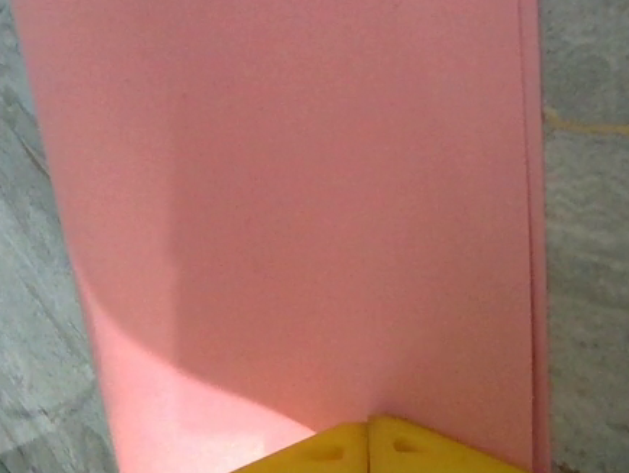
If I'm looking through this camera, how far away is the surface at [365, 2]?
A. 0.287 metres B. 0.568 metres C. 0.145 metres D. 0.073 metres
D
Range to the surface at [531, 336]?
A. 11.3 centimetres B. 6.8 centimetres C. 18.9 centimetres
B
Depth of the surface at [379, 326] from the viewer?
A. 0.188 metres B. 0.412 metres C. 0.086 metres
C
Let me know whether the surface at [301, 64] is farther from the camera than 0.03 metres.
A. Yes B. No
A
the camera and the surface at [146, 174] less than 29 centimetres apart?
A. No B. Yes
B
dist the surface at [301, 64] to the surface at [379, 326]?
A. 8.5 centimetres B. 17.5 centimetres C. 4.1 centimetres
C
